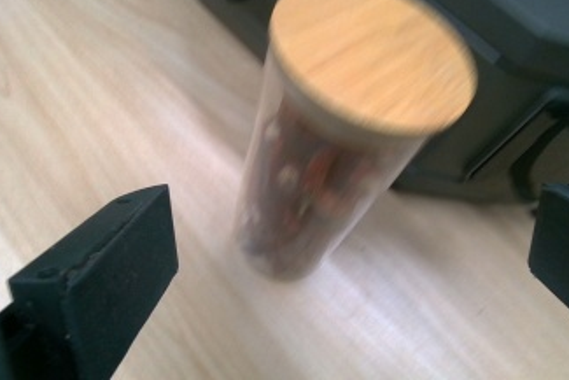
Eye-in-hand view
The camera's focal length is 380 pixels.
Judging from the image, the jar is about 11.5 centimetres long.
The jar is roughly 6.6 centimetres across.
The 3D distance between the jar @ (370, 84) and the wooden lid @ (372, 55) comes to 1.4 centimetres.
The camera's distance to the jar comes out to 12.1 centimetres.
